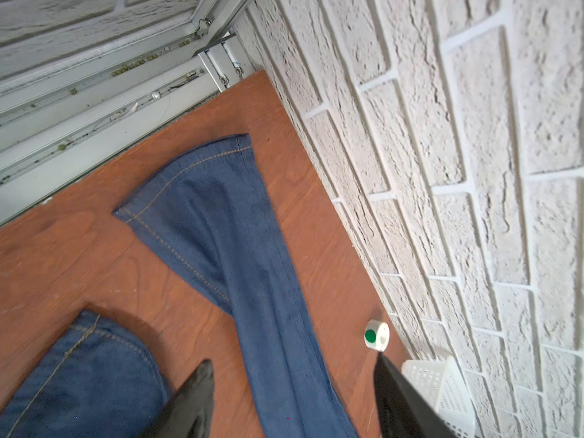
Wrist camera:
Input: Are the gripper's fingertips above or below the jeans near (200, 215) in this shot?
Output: below
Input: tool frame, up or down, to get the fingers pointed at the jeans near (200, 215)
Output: down
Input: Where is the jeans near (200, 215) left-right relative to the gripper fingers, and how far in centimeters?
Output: left: 10.4 cm
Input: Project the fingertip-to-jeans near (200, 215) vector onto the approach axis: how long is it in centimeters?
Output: 19.4 cm
